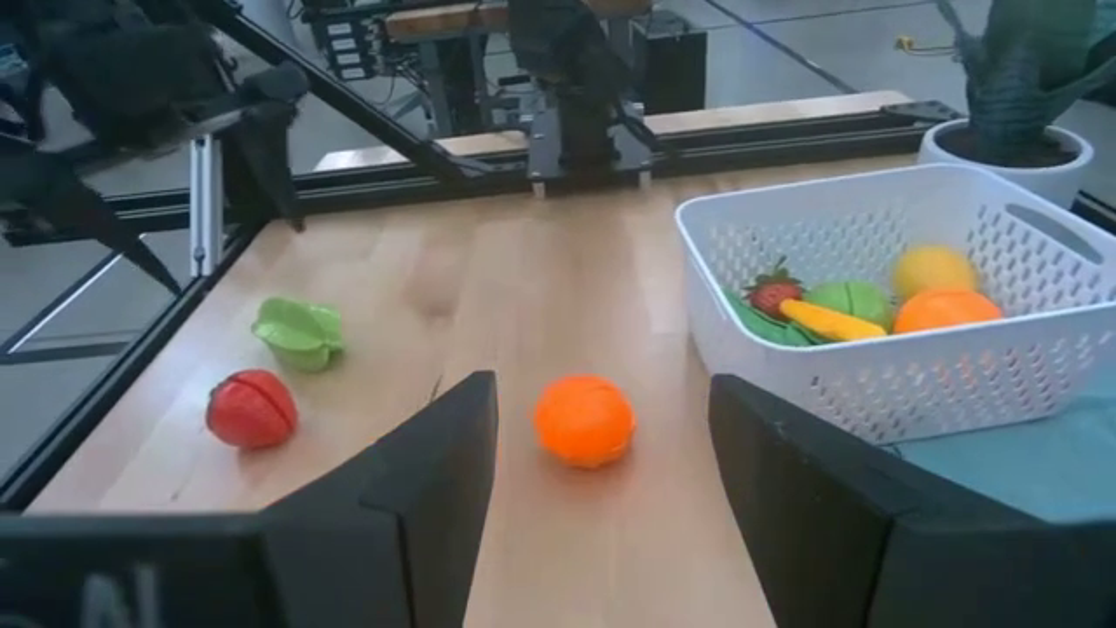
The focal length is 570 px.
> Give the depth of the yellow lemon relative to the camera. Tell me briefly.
Its depth is about 34.5 centimetres.
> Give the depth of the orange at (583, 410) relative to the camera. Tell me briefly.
Its depth is about 29.2 centimetres.
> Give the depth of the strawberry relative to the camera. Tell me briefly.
Its depth is about 35.9 centimetres.
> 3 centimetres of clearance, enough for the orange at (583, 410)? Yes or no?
No.
